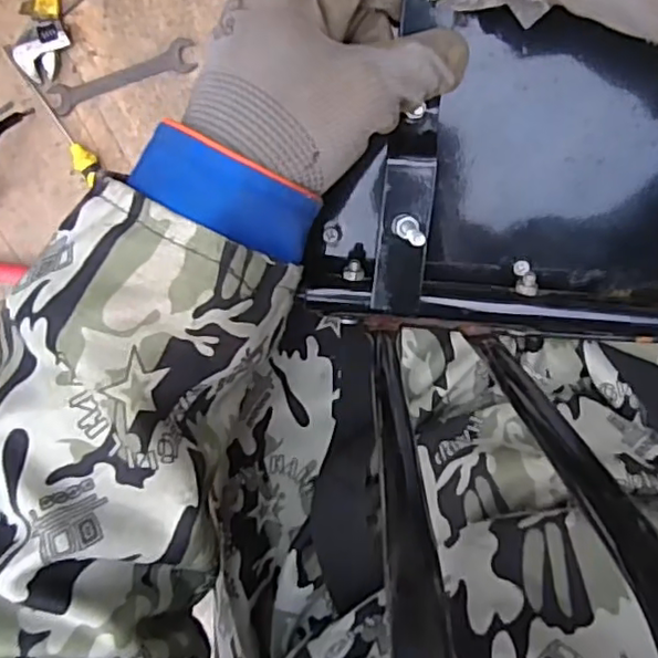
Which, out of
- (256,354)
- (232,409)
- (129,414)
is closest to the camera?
(129,414)

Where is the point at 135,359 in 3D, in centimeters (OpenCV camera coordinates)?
(-6.6, 0.8, 23.2)

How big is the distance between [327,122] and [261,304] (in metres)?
0.070

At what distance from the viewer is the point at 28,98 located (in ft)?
2.433

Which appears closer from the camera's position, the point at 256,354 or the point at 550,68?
the point at 256,354

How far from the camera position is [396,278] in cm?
30.9

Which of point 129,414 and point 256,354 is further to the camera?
point 256,354

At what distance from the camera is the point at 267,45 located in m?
0.226

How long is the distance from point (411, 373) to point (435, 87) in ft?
0.513

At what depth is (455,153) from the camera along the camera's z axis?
0.305 metres

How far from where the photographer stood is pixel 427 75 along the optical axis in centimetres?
24.9

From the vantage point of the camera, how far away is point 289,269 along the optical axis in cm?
25.1

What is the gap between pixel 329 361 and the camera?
36.8cm

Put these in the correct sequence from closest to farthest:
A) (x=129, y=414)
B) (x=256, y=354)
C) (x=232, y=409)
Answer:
(x=129, y=414), (x=256, y=354), (x=232, y=409)

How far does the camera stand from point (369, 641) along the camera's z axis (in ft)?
0.833

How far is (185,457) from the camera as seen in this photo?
24.9 cm

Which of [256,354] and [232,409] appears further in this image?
[232,409]

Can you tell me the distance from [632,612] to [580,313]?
128 millimetres

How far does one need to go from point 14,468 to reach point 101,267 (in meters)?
0.078

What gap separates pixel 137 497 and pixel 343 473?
0.352 feet

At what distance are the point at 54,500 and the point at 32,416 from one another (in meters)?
0.030

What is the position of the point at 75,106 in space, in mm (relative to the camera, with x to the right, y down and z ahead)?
(-291, -261, 746)

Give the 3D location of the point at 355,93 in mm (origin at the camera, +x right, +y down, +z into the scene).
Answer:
(9, -83, 224)
